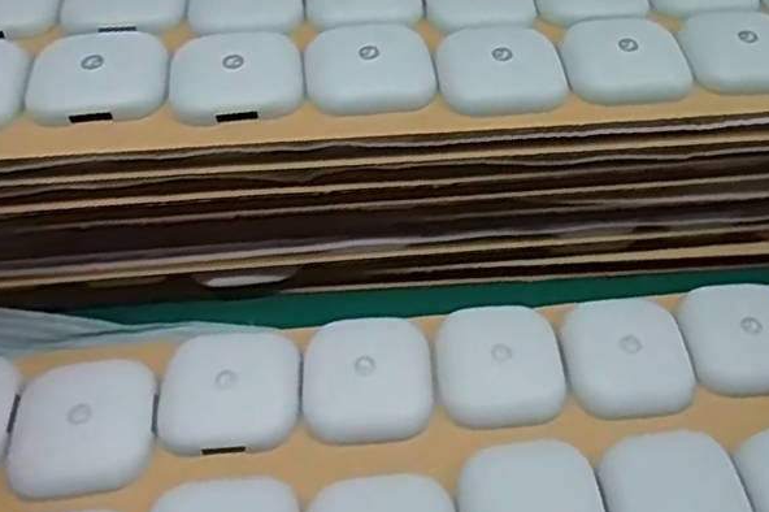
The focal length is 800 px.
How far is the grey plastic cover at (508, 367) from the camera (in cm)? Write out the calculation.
Opposite edges: (436, 369), (563, 369)
Actual span ~ 6.5 cm
Apparent span = 563 - 436 = 127 px
Depth = focal length * actual span / apparent span = 800 * 6.5 / 127 = 40.9 cm
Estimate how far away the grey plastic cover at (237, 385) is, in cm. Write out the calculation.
Opposite edges: (159, 393), (299, 392)
Actual span ~ 6.9 cm
Apparent span = sqrt((299 - 159)**2 + (393 - 392)**2) = 140 px
Depth = focal length * actual span / apparent span = 800 * 6.9 / 140 = 39.4 cm
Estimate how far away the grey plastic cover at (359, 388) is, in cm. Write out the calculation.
Opposite edges: (302, 380), (432, 380)
Actual span ~ 6.5 cm
Apparent span = 432 - 302 = 130 px
Depth = focal length * actual span / apparent span = 800 * 6.5 / 130 = 40.0 cm
